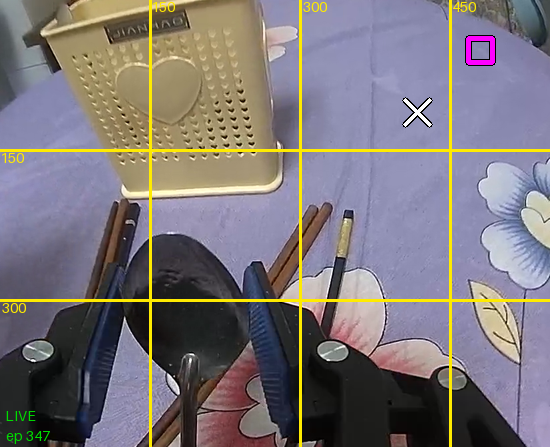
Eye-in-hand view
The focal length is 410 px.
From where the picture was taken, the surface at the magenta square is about 17 inches away.
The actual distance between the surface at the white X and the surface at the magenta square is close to 7 inches.
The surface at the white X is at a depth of 14 inches.
